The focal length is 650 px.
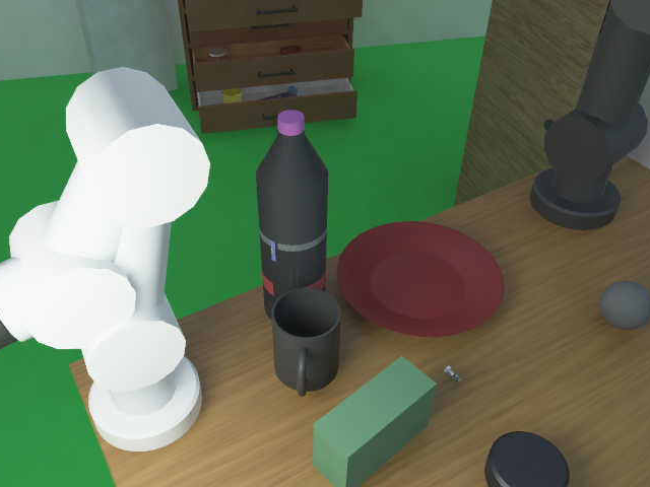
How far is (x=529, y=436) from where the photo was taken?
0.752 m

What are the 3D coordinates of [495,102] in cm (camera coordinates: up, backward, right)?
(38.2, -180.0, 46.0)

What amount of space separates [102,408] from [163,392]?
80mm

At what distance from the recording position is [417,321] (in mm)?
916

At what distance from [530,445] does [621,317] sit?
0.822 ft

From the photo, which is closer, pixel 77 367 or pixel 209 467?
pixel 209 467

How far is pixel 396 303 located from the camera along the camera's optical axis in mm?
943

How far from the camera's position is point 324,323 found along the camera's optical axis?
0.855 metres

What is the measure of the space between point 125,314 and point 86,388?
252 mm

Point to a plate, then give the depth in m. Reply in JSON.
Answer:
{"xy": [420, 279], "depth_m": 0.982}

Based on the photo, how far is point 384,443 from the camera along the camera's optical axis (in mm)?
725

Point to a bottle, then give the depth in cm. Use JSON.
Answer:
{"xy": [291, 212], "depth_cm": 77.3}

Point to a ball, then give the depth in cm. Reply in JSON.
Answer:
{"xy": [626, 304], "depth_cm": 88.0}

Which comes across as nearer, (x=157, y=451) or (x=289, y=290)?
(x=157, y=451)

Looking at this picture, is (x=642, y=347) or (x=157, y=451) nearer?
(x=157, y=451)

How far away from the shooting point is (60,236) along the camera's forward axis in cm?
58.6

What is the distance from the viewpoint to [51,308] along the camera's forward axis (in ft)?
1.924

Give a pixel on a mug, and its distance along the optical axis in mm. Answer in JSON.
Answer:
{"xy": [310, 352], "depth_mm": 780}

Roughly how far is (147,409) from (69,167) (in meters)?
1.814

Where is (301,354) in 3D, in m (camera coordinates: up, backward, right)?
(-0.130, -0.763, -0.028)

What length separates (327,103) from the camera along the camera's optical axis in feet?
8.274
